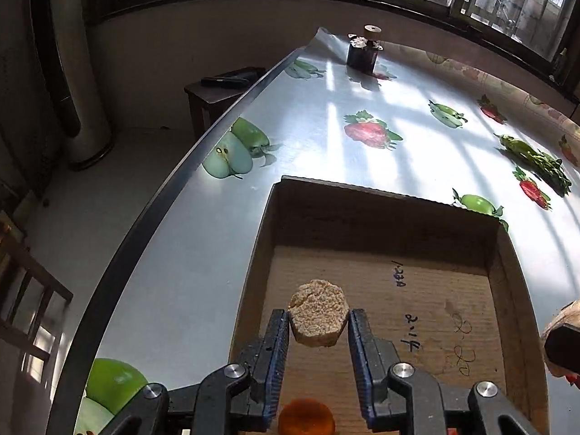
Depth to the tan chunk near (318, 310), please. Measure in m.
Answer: That's 0.098 m.
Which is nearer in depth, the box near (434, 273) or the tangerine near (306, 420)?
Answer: That's the tangerine.
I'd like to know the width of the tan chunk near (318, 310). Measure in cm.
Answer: 2.1 cm
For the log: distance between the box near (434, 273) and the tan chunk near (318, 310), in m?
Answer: Approximately 0.146 m.
